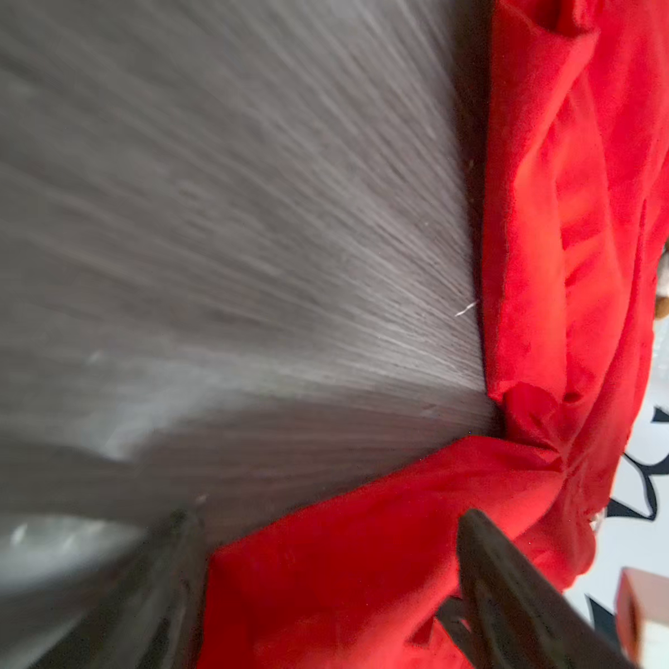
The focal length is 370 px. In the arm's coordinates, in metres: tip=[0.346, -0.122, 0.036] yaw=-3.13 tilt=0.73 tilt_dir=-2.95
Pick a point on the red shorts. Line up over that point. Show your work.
Red shorts: pixel (560, 231)
Going straight down, the gripper lands at: (265, 484)
Offset right in the picture ≈ 0.114 m
Offset up in the picture ≈ 0.063 m
Picture right, in the arm's axes = (cos(yaw), sin(yaw)) = (cos(-3.13), sin(-3.13)) = (-1.000, -0.012)
Picture up, in the arm's axes = (-sin(yaw), cos(yaw)) = (0.012, -1.000)
Move = offset right * picture right + offset up * picture up = 0.114 * (-1.000, -0.012) + 0.063 * (0.012, -1.000) = (-0.113, -0.064) m
New position = tip + move = (0.346, -0.122) + (-0.113, -0.064) = (0.233, -0.186) m
Distance to move = sqrt((-0.113)^2 + (-0.064)^2) = 0.130 m
Lined up already (within 0.02 m)? 0.130 >= 0.02, so no
